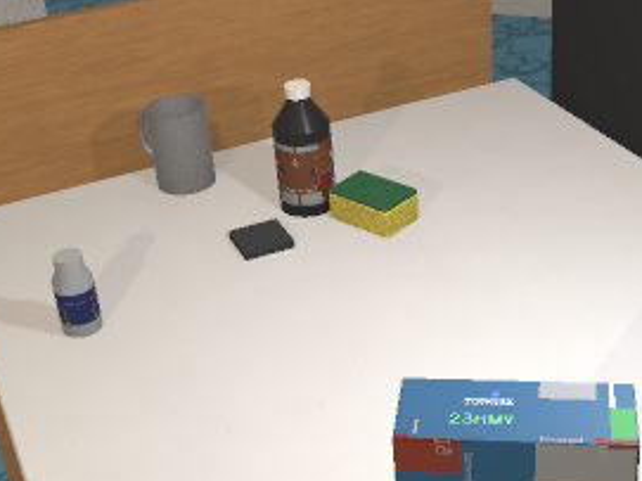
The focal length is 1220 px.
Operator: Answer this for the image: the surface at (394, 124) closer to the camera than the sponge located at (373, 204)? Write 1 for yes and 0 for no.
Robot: 0
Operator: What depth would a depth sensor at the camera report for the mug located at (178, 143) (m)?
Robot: 1.49 meters
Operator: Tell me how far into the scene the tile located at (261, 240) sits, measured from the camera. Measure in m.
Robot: 1.39 meters
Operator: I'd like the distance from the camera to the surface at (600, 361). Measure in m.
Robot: 1.15 meters
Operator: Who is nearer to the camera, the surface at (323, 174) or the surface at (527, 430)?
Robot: the surface at (527, 430)
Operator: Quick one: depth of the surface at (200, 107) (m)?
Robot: 1.49 meters
